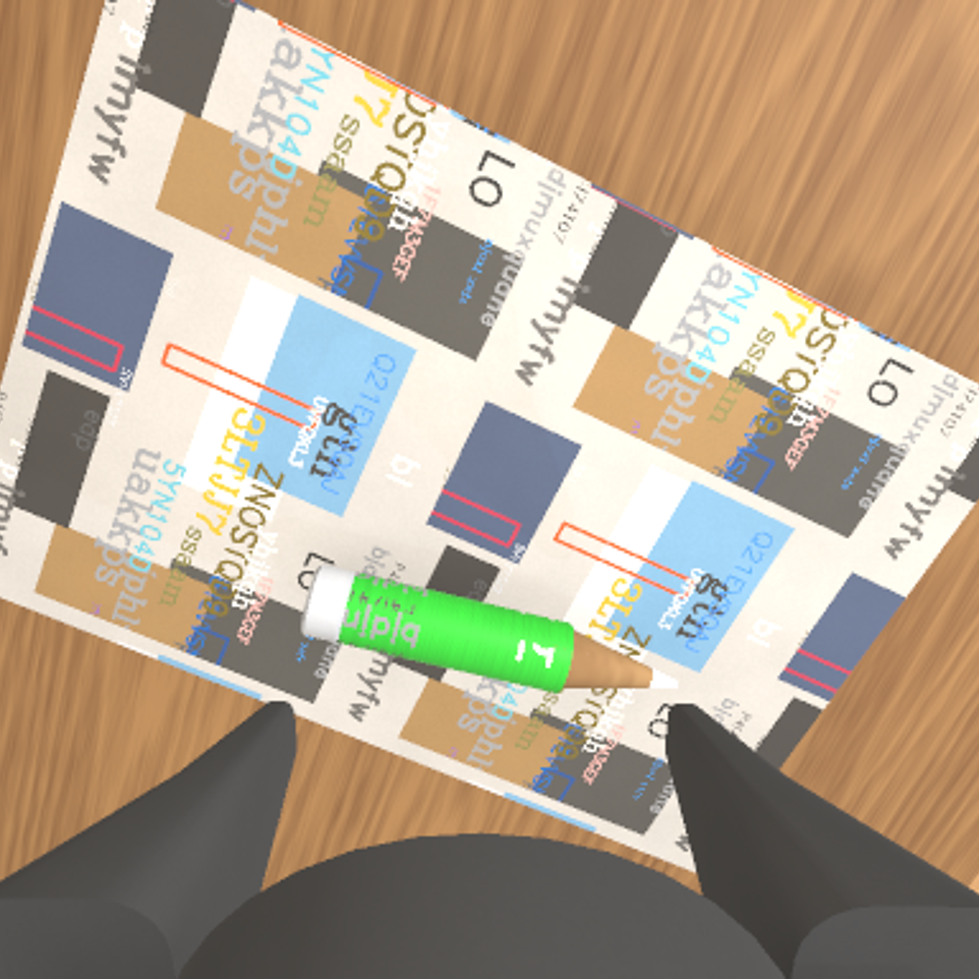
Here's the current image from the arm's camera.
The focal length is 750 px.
Give the sideways, vertical and forward/back distances from the fingertips to the marker at column 465, row 636. Answer: left: 0.4 centimetres / up: 1.1 centimetres / forward: 1.9 centimetres
My fingers vs the point at column 419, row 189: how far apart, left to right? Answer: left: 1.4 centimetres
Find the left/right offset of the book at column 444, row 421 relative to the tips of the gripper. Answer: left: 0.9 centimetres
